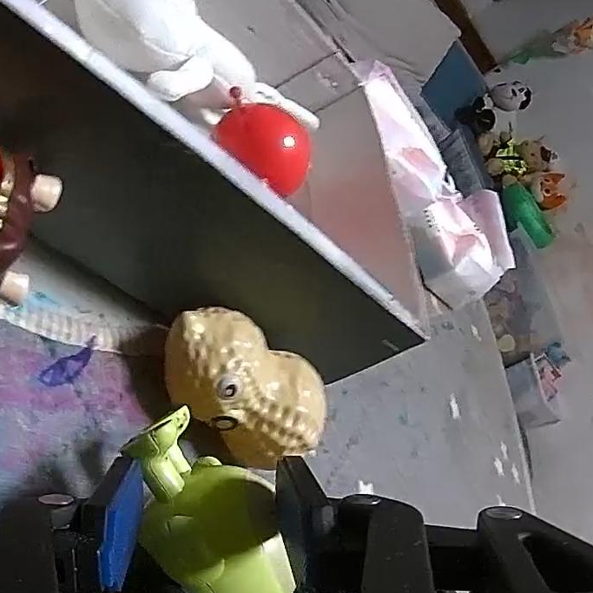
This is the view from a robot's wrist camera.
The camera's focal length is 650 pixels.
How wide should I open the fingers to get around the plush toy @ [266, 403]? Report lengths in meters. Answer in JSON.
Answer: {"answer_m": 0.03}
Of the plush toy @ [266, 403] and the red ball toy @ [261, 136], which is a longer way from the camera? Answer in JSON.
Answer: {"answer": "red ball toy"}
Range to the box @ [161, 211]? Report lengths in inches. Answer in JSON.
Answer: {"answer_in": 8}
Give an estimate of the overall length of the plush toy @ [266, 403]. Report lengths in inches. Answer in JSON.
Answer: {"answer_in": 3}
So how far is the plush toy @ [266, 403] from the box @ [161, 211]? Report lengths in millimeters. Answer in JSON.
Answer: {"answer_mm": 76}
